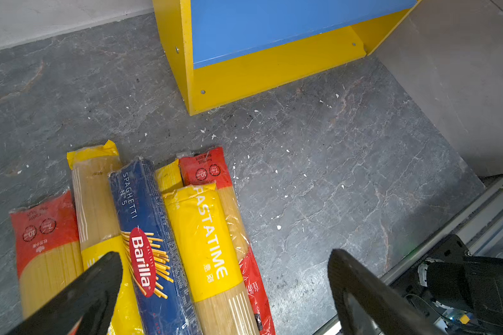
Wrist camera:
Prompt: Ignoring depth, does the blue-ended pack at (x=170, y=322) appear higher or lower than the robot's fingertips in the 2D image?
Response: Lower.

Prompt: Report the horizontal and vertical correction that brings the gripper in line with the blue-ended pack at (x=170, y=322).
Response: 7 cm to the left / 21 cm down.

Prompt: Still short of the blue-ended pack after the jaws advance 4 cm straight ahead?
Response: Yes.

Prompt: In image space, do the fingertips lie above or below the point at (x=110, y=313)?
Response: Above.

